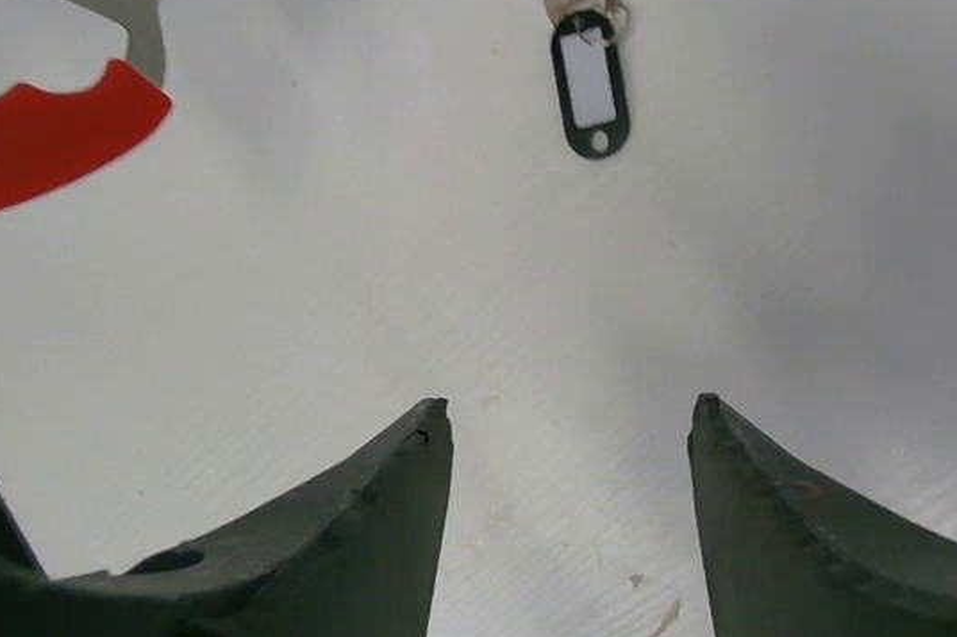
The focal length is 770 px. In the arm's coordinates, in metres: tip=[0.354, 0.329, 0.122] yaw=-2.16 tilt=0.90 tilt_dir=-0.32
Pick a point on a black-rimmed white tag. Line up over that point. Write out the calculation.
Black-rimmed white tag: pixel (588, 65)
Where the gripper would land: (680, 370)
Gap right in the image ≈ -0.030 m
Gap up in the image ≈ 0.100 m
Image right, in the arm's axes = (cos(yaw), sin(yaw)) = (cos(-2.16), sin(-2.16)) = (-0.556, -0.831)
Image up, in the arm's axes = (-sin(yaw), cos(yaw)) = (0.831, -0.556)
Move = gap right × image right + gap up × image up = -0.030 × (-0.556, -0.831) + 0.100 × (0.831, -0.556) = (0.100, -0.031) m
New position = tip + move = (0.354, 0.329) + (0.100, -0.031) = (0.454, 0.298) m
Distance to move = √(0.100² + (-0.031)²) = 0.105 m
Lined up already (within 0.02 m)? 0.105 ≥ 0.02, so no
